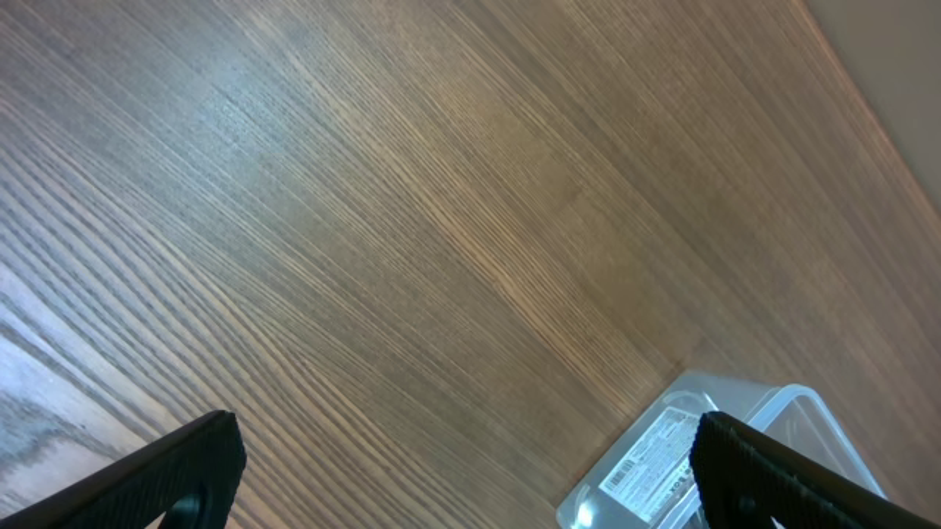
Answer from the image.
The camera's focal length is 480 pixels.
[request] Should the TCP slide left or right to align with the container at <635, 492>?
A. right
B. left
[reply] A
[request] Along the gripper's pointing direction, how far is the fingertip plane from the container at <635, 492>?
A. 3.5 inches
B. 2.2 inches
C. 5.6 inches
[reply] C
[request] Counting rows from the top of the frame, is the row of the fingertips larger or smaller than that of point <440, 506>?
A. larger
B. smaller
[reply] B
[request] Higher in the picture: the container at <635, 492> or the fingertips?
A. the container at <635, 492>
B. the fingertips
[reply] B
